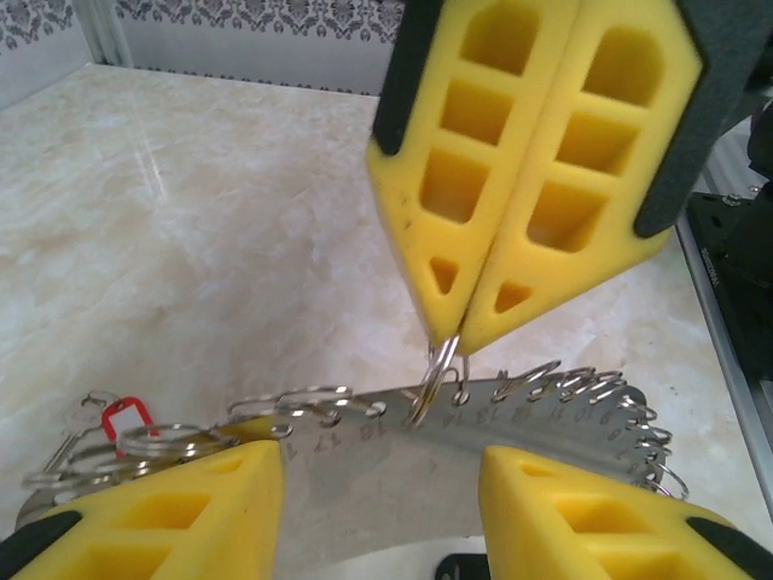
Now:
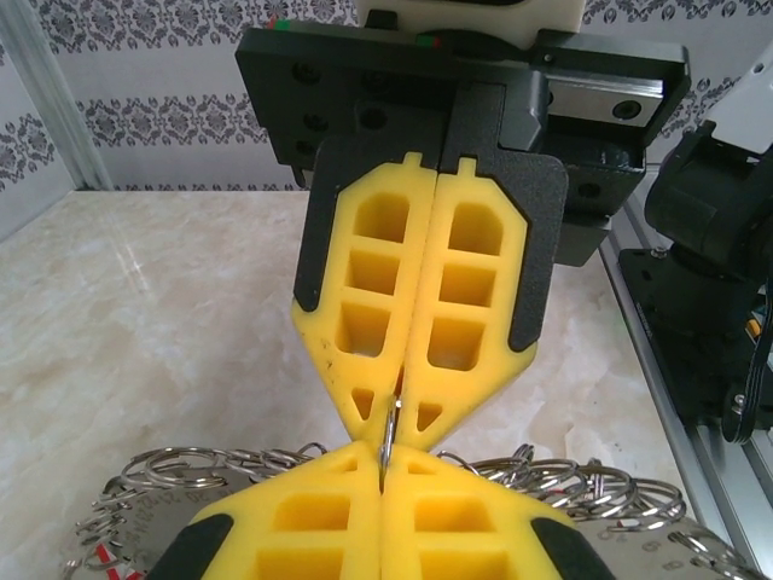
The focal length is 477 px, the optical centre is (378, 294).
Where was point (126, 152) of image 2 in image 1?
[151, 29]
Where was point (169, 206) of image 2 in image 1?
[196, 90]
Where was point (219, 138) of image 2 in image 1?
[255, 24]
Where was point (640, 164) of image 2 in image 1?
moved
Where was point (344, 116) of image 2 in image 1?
moved
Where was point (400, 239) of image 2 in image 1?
moved
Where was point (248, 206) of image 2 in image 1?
[281, 100]
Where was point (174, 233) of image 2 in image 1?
[200, 119]
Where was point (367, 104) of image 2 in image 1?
moved
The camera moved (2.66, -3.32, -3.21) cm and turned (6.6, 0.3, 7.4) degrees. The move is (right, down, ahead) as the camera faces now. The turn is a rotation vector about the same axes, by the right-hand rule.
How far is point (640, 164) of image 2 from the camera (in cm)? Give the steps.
Same point in image 1: it moved, so can't triangulate
Depth by eye ≈ 12.0 cm
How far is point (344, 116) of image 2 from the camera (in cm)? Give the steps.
Same point in image 1: it moved, so can't triangulate
Depth by eye ≈ 11.8 cm
